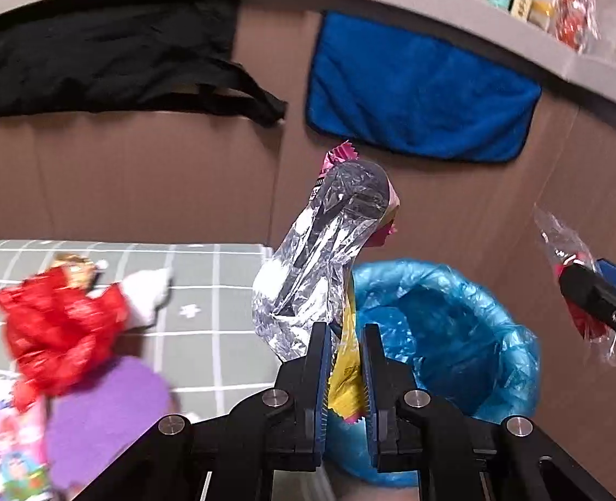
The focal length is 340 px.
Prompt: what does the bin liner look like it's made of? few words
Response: thin, shiny plastic

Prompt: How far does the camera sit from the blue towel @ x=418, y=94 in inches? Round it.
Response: 16 inches

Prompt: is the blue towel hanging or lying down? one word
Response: Hanging

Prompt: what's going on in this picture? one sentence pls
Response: A black gripper holds a crumpled silver, pink and yellow wrapper in front of a blue-lined bin, with more wrappers on a checked grey cloth to the left.

